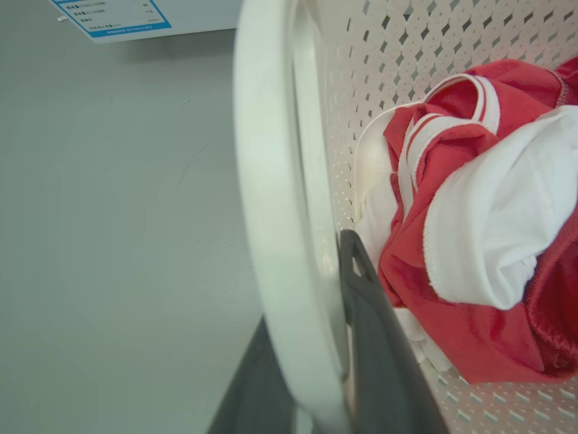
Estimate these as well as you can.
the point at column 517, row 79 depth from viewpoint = 17 cm
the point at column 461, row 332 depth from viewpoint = 14 cm
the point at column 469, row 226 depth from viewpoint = 12 cm
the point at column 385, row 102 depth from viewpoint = 18 cm
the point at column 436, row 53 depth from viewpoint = 16 cm
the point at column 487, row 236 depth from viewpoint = 12 cm
